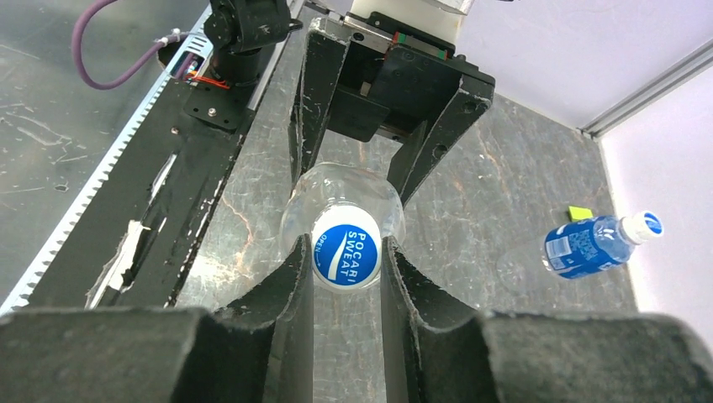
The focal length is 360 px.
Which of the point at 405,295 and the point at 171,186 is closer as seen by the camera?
the point at 405,295

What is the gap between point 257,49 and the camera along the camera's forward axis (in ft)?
1.58

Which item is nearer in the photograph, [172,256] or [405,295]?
[405,295]

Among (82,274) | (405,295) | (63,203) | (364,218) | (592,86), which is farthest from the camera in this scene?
(592,86)

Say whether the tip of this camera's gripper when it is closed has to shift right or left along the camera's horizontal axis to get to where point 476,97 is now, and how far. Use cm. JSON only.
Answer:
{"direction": "right", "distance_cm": 6.5}

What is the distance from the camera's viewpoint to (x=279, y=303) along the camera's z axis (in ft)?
0.26

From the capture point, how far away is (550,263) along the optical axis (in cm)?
45.4

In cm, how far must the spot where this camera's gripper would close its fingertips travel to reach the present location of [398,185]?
9.1

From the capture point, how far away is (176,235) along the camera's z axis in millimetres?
399

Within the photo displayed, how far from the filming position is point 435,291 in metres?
0.09

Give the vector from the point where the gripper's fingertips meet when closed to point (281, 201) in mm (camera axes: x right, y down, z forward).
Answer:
(-92, -18, 314)

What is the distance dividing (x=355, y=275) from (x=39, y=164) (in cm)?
41.5

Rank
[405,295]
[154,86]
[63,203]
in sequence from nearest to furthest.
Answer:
[405,295] < [63,203] < [154,86]

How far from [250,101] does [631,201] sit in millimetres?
749

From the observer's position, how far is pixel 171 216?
40.6 cm

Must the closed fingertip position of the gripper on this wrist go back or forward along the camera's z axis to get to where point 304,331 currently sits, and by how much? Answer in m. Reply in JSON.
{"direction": "back", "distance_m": 0.059}

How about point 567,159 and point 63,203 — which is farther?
point 567,159

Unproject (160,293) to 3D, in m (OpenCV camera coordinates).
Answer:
(-0.199, 0.093, 0.369)

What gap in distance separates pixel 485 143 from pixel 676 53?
1.360 feet

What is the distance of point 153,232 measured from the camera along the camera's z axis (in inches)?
15.39

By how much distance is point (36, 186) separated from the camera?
14.49 inches

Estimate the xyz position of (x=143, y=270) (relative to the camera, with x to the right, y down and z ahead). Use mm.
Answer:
(-218, 70, 372)

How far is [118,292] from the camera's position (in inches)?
14.02

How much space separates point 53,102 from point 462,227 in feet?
1.80

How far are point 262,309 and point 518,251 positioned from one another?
0.52m

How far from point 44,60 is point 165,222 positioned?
9.86 inches

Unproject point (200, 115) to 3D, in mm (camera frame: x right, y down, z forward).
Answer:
(-199, -113, 466)
